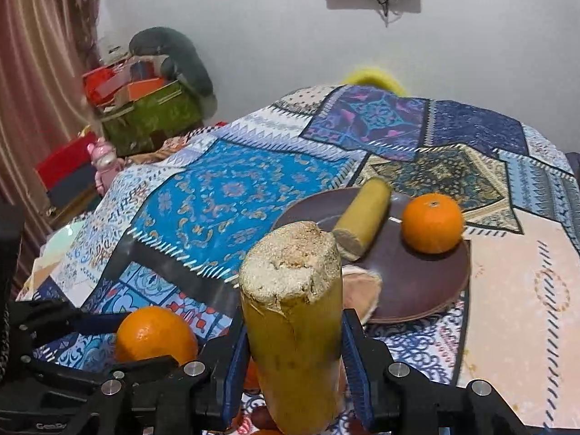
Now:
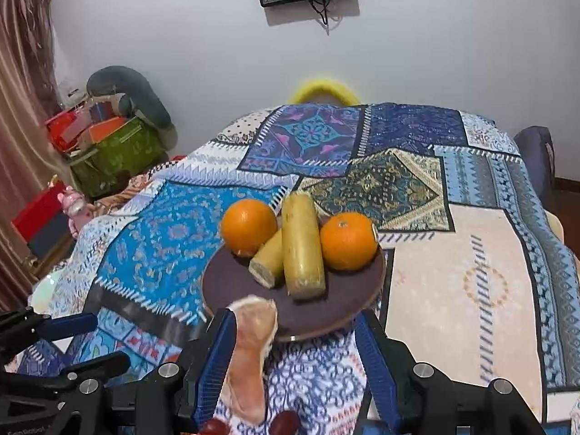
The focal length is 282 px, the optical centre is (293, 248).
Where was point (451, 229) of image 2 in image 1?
[519, 231]
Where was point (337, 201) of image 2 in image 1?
[409, 184]
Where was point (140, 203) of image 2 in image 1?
[186, 157]
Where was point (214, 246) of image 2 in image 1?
[279, 209]
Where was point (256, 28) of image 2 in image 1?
[315, 9]
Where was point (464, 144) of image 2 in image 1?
[526, 154]
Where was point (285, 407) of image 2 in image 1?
hidden
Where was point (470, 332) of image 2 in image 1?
[540, 333]
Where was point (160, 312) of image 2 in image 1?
[208, 276]
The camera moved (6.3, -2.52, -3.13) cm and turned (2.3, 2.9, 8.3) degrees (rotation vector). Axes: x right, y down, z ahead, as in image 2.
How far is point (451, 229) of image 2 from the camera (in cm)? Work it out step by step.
Match in image 1: (519, 231)
Lens distortion: too large to triangulate
Estimated depth ≈ 30.1 cm
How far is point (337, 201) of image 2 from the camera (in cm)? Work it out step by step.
Match in image 1: (409, 184)
Lens distortion: too large to triangulate
Estimated depth ≈ 39.1 cm
